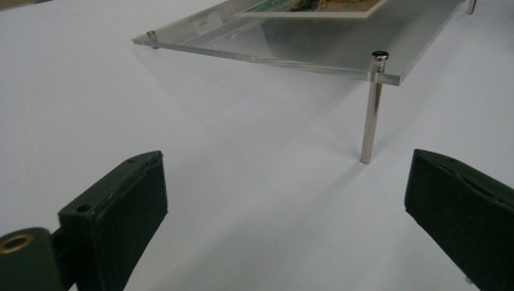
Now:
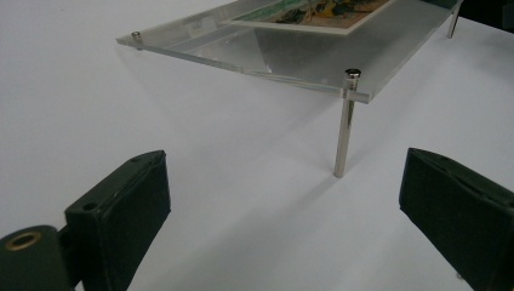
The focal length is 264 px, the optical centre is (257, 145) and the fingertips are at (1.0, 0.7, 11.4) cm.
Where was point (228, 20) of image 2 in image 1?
[241, 12]
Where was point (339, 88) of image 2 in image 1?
[367, 71]
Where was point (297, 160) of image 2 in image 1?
[322, 148]
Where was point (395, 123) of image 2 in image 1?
[421, 105]
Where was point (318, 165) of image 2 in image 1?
[344, 152]
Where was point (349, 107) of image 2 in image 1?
[376, 90]
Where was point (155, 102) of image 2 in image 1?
[176, 98]
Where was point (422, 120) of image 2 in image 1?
[448, 101]
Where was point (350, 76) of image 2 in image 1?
[377, 59]
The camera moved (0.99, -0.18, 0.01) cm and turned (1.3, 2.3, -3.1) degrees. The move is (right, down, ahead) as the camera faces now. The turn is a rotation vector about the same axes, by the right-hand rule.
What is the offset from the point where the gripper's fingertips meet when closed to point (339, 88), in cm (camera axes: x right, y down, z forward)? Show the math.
In image 1: (367, 71)
Lens distortion: small
Without the rotation = (367, 71) rotated by (-1.3, -2.3, 3.1) degrees = (358, 84)
Shift in x = 358 - 339 = 19 px
Pixels from centre = 358 - 257 = 101 px
Depth = (focal length · move right - pixels from centre · move ahead) / shift = (264 · 0.99 - 101 · 0.01) / 19 = (261.36 - 1.01) / 19 = 260.35 / 19 = 13.7 cm
Right of the camera = (x - centre x) · depth / focal length = (339 - 257) · 13.7 / 264 = 4.3 cm
Down from the camera = (y - centre y) · depth / focal length = (88 - 145) · 13.7 / 264 = -3.0 cm
Offset = (right, down, depth) - fingertips = (4.3, -3.0, 13.7) - (1.0, 0.7, 11.4) = (3.3, -3.7, 2.3) cm
Between the fingers? no
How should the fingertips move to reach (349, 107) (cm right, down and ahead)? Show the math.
In image 1: (376, 90)
Lens distortion: small
Without the rotation = (376, 90) rotated by (-1.3, -2.3, 3.1) degrees = (366, 103)
Shift in x = 366 - 349 = 17 px
Pixels from centre = 366 - 257 = 109 px
Depth = (focal length · move right - pixels from centre · move ahead) / shift = (264 · 0.99 - 109 · 0.01) / 17 = (261.36 - 1.09) / 17 = 260.27 / 17 = 15.3 cm
Right of the camera = (x - centre x) · depth / focal length = (349 - 257) · 15.3 / 264 = 5.3 cm
Down from the camera = (y - centre y) · depth / focal length = (107 - 145) · 15.3 / 264 = -2.2 cm
Offset = (right, down, depth) - fingertips = (5.3, -2.2, 15.3) - (1.0, 0.7, 11.4) = (4.3, -2.9, 3.9) cm
Between the fingers? no
